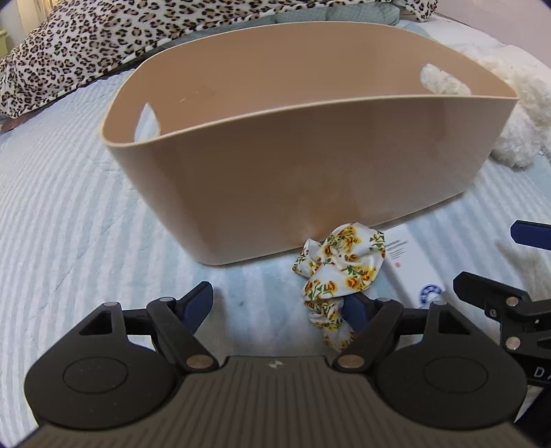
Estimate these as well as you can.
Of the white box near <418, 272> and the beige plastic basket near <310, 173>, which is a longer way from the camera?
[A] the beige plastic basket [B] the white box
B

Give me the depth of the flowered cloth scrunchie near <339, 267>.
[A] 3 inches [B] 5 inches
B

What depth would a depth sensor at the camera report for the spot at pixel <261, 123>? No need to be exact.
3 inches

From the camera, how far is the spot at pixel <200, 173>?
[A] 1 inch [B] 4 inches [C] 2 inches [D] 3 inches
B

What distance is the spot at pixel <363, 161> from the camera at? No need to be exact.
4 inches

